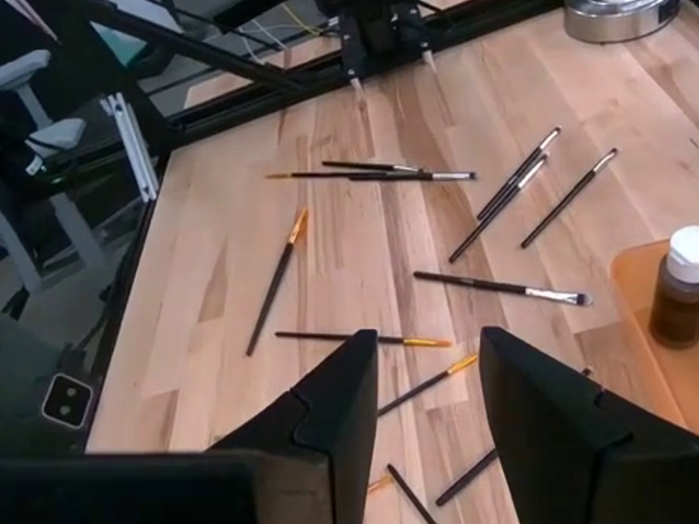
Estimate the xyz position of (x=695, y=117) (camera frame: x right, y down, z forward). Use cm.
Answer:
(32.9, -13.8, 43.6)

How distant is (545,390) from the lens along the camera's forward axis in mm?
71

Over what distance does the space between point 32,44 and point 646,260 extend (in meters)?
2.033

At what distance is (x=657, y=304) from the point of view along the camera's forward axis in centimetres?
29.8

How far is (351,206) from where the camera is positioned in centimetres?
54.0

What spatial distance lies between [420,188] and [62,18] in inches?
18.82

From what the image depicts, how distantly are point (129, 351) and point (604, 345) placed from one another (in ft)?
1.500

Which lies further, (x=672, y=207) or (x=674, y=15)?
(x=674, y=15)

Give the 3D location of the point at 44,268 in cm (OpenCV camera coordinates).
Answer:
(-79.7, 1.6, 135.4)

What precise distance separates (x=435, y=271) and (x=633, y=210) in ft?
0.585

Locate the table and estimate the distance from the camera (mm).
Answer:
(426, 397), 372 mm

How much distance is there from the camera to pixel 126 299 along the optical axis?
0.586 m

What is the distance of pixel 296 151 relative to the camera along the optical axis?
64.3 cm

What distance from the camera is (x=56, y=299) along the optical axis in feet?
6.331

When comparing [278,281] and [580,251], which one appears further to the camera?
[278,281]

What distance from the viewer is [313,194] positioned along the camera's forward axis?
577 mm

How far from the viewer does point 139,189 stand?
76.0 cm
